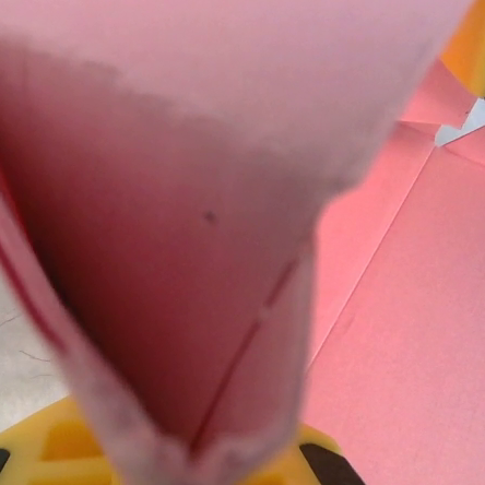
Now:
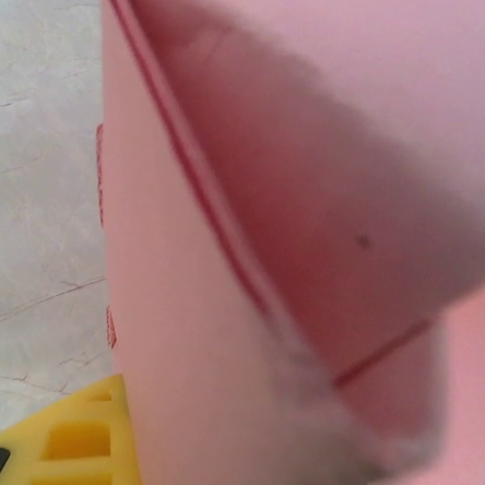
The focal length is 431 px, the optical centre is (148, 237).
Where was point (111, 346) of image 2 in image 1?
hidden
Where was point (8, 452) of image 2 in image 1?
on the gripper
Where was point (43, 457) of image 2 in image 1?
on the gripper
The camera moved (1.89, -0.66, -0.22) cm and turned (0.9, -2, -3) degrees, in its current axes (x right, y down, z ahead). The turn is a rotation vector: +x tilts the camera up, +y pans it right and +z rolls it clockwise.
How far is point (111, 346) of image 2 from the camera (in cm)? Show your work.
Match in image 1: hidden, so can't triangulate
Estimated depth ≈ 16.8 cm
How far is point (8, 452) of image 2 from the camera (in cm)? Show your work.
Match in image 1: it moves with the camera, so can't triangulate
Estimated depth ≈ 6.1 cm
